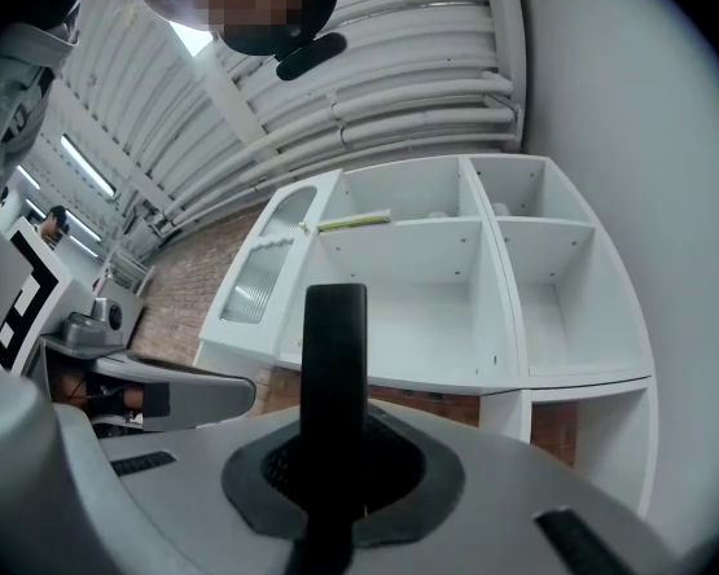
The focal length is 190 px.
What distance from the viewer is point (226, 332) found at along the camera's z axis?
405mm

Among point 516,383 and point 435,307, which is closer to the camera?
point 516,383

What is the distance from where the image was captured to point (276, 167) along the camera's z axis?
124.2 cm

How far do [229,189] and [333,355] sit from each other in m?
1.939

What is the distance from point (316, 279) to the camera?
483 millimetres

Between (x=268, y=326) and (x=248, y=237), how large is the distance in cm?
39.4

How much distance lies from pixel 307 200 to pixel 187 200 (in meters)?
1.992

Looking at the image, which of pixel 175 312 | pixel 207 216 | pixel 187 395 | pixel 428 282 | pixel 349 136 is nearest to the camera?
pixel 187 395

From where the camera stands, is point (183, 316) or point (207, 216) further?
point (207, 216)

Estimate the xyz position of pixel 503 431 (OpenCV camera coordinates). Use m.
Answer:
(0.230, 0.223, 0.223)

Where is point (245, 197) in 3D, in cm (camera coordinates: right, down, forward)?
(-100.4, -81.5, 151.4)

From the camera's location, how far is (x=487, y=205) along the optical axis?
380 millimetres

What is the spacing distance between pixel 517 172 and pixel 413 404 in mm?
779

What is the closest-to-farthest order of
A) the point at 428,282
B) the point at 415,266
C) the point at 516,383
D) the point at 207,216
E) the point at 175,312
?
the point at 516,383 → the point at 415,266 → the point at 428,282 → the point at 175,312 → the point at 207,216

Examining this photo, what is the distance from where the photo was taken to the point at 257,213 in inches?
57.41

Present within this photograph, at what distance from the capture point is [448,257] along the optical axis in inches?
18.78

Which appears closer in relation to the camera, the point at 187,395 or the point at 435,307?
the point at 187,395

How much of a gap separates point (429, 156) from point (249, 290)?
1253 mm

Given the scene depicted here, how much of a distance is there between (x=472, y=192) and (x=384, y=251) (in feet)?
0.882

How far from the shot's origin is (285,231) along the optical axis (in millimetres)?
543

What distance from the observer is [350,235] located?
477 millimetres

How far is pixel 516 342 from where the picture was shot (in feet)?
0.770

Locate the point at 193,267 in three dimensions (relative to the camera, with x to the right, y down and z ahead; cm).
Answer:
(-147.3, -19.8, 142.3)
